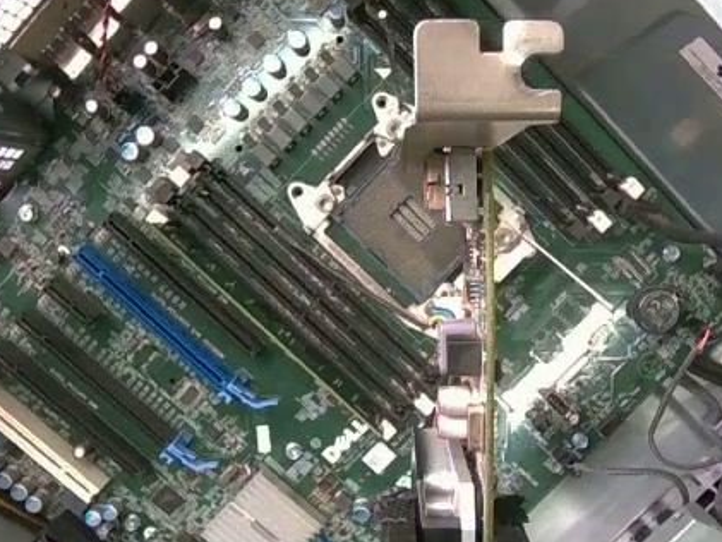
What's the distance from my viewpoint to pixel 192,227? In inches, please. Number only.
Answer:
12.5
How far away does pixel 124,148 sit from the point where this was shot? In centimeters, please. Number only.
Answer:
31.1
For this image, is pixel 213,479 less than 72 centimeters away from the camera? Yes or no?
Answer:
Yes
